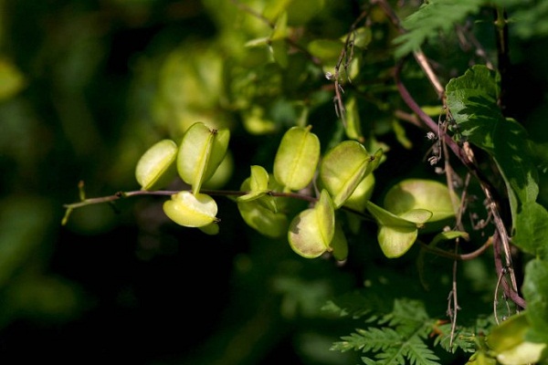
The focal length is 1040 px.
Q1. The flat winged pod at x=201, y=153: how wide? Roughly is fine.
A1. The true width of the flat winged pod at x=201, y=153 is 14 mm.

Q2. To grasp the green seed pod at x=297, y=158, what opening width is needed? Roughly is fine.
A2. The green seed pod at x=297, y=158 has a width of 14 mm.

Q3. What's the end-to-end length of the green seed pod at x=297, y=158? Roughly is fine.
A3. The object referred to as the green seed pod at x=297, y=158 is roughly 21 mm long.

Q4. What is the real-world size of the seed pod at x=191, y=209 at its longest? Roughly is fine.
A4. End to end, the seed pod at x=191, y=209 spans about 17 mm.

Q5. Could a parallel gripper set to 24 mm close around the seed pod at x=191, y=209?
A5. Yes

